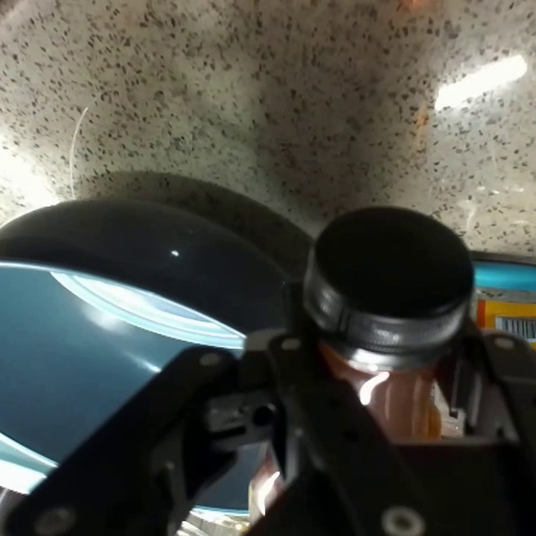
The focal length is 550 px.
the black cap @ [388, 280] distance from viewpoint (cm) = 13.3
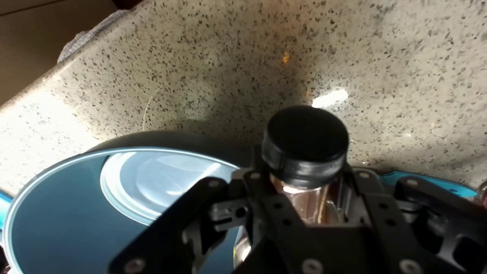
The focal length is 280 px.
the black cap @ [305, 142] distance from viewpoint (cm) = 12.8
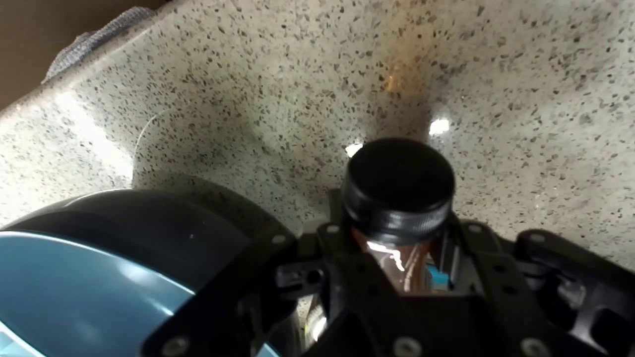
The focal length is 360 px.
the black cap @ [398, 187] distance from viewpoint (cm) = 13.1
